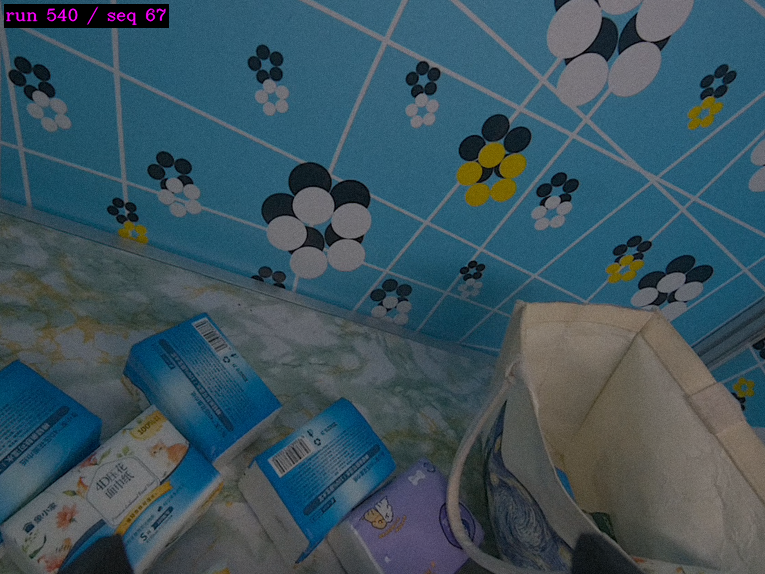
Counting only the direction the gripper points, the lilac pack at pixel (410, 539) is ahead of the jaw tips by 244 millimeters.
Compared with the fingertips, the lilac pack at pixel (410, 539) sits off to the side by 69 millimeters to the right.
